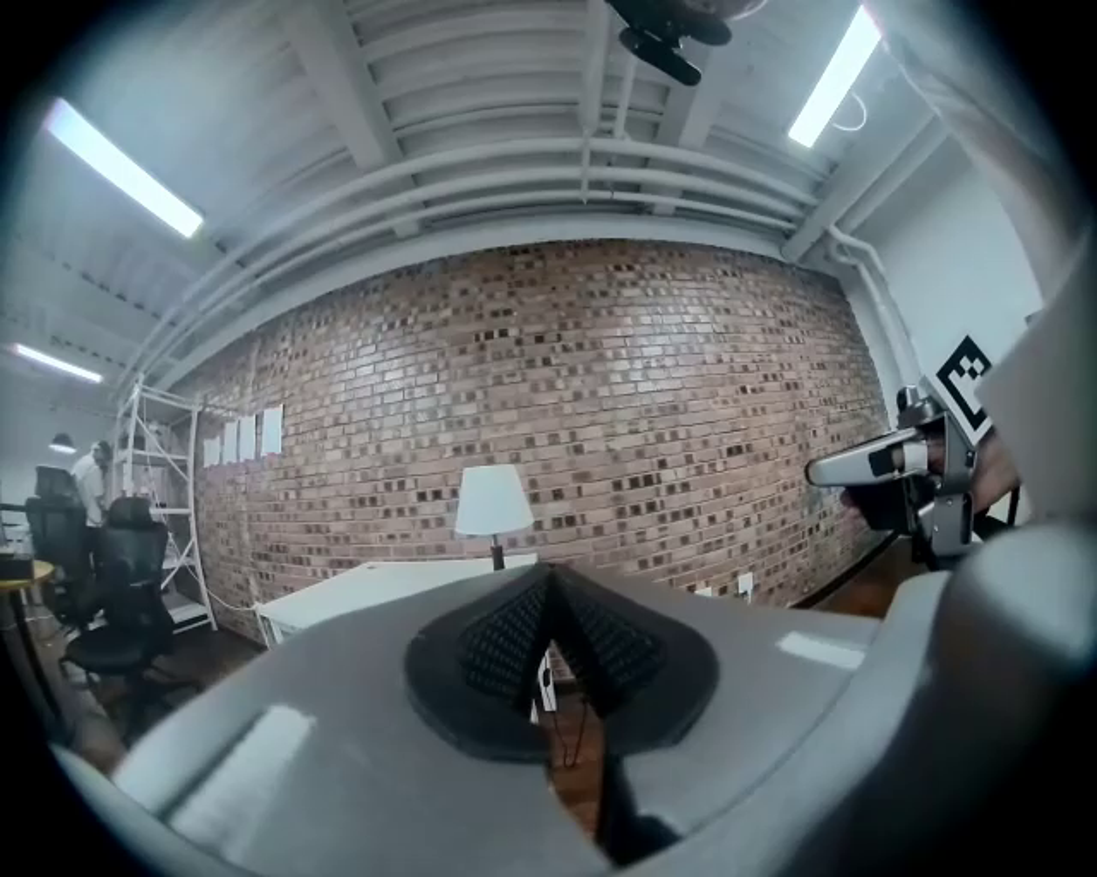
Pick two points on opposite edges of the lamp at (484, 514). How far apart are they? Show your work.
Physical size ≈ 19.1 cm
Opposite edges: (458, 511), (531, 521)
Apparent size = √((531 - 458)² + (521 - 511)²) = 74 px
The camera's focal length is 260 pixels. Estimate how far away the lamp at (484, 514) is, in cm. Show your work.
Distance from the camera = focal length · physical size / apparent size = 260 · 19.1 / 74 = 67.1 cm
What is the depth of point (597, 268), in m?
1.27
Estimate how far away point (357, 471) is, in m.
1.09
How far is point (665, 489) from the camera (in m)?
1.10
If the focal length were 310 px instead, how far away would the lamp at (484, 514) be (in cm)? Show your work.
Distance from the camera = focal length · physical size / apparent size = 310 · 19.1 / 74 = 80.0 cm
